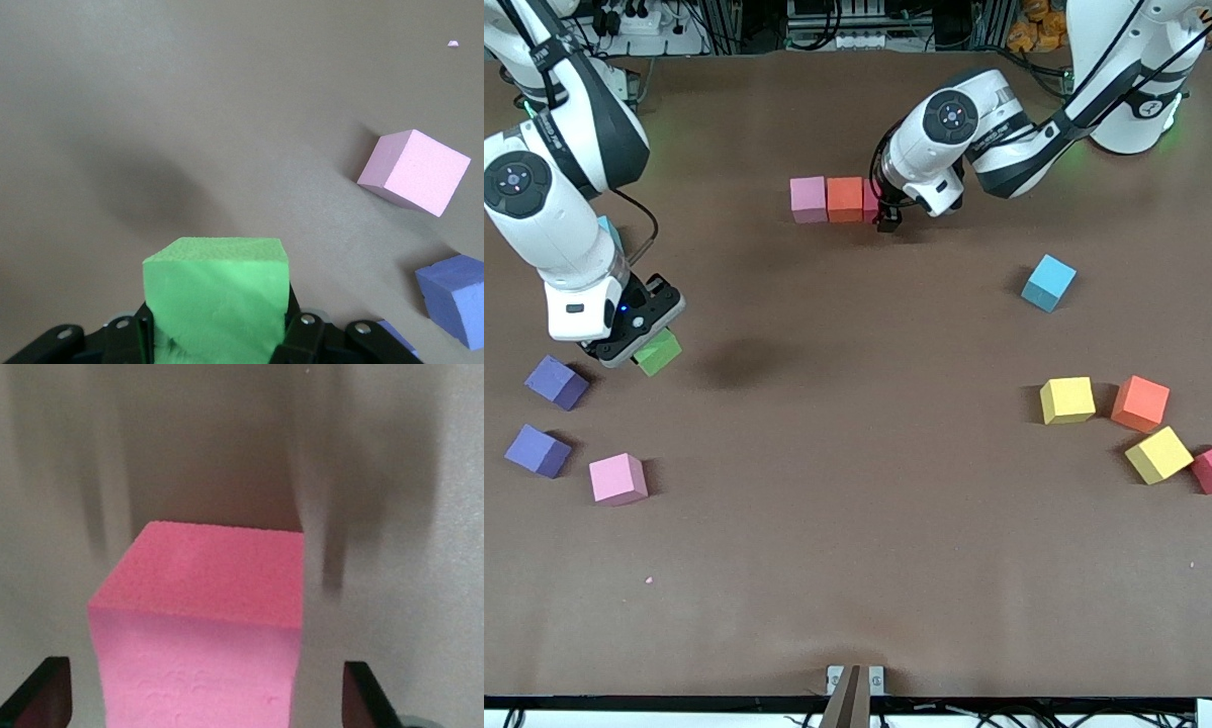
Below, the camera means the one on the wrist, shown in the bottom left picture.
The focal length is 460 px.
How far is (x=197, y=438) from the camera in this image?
0.17 meters

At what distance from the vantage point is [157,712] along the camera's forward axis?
142 mm

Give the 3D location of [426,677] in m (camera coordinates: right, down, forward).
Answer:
(0.071, 0.050, 0.182)

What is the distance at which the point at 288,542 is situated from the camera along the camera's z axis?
0.540 feet

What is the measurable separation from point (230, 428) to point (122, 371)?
46 millimetres

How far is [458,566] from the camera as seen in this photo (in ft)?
0.52

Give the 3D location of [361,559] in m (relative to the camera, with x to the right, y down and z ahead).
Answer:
(0.043, 0.005, 0.169)

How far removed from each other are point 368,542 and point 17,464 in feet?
0.49

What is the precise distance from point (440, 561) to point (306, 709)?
0.09 meters

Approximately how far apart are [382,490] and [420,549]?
25 millimetres

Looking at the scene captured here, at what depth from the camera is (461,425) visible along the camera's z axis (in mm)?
140

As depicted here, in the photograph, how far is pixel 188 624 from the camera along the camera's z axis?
12.7 cm

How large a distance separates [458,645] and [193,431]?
0.12 m

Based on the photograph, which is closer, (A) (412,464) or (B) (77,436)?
(A) (412,464)

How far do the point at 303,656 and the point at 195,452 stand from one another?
0.310 ft

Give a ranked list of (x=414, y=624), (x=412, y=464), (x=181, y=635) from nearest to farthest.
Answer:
(x=181, y=635) → (x=412, y=464) → (x=414, y=624)

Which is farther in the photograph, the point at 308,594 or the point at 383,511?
the point at 308,594

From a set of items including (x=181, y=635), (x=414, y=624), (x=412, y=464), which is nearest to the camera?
(x=181, y=635)

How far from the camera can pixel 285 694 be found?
0.432 ft

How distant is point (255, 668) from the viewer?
0.13m

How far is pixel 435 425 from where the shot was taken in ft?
0.47

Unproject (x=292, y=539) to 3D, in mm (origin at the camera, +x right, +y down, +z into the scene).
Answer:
(18, -2, 166)
